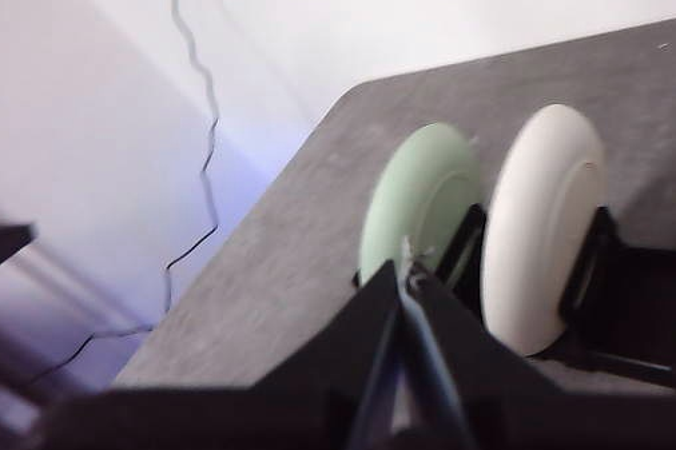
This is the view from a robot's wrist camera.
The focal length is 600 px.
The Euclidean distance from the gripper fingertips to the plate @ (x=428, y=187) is 0.383 meters.
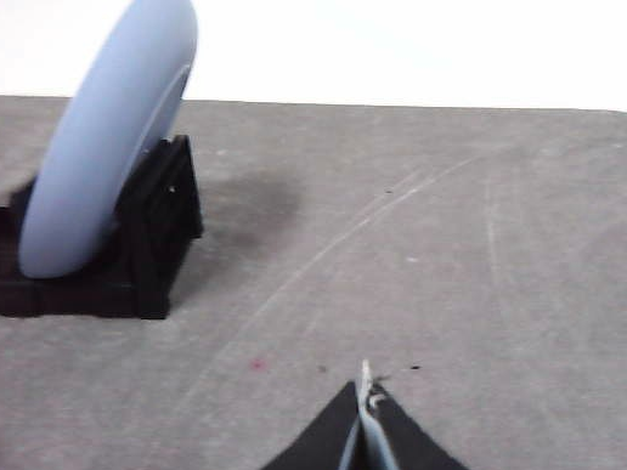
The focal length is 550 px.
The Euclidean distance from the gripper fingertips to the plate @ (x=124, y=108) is 0.203 meters.
